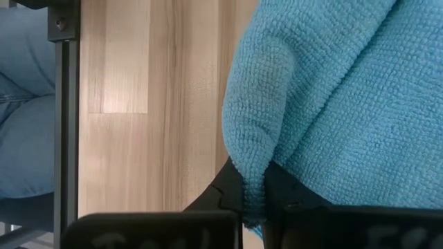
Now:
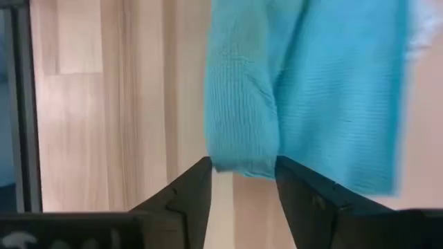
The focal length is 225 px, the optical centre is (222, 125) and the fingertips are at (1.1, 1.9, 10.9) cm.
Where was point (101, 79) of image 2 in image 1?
[145, 120]
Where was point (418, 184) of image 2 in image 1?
out of view
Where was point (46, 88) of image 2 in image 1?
[88, 123]
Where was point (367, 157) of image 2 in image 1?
out of view
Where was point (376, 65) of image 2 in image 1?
out of view
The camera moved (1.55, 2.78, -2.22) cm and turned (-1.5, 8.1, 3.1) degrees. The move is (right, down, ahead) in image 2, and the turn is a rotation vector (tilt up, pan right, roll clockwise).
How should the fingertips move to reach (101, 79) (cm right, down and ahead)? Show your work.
Same point in image 1: (145, 120)
Lens distortion: small
Corrected for the turn = (145, 120) rotated by (1.5, -8.1, -3.1) degrees = (107, 119)
Parallax in y = 119 - 79 = 40 px
Pixels from centre = 119 - 125 = -6 px
Depth = (focal length · move down - pixels from centre · move ahead) / parallax = (225 · 2.78 - (-6) · (-2.22)) / 40 = (625.5 - 13.32) / 40 = 612.18 / 40 = 15.3 cm
Right of the camera = (x - centre x) · depth / focal length = (101 - 222) · 15.3 / 225 = -8.2 cm
Down from the camera = (y - centre y) · depth / focal length = (79 - 125) · 15.3 / 225 = -3.1 cm
Offset = (right, down, depth) - fingertips = (-8.2, -3.1, 15.3) - (1.1, 1.9, 10.9) = (-9.3, -5.0, 4.4) cm
Between the fingers? no
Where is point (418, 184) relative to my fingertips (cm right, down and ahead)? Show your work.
Same point in image 1: out of view, so can't triangulate
Estimated depth ≈ 11.6 cm
Right of the camera ≈ 10.3 cm
Down from the camera ≈ 3.1 cm
Offset = (right, down, depth) - fingertips = (10.3, 3.1, 11.6) - (1.1, 1.9, 10.9) = (9.2, 1.2, 0.7) cm
Between the fingers? no
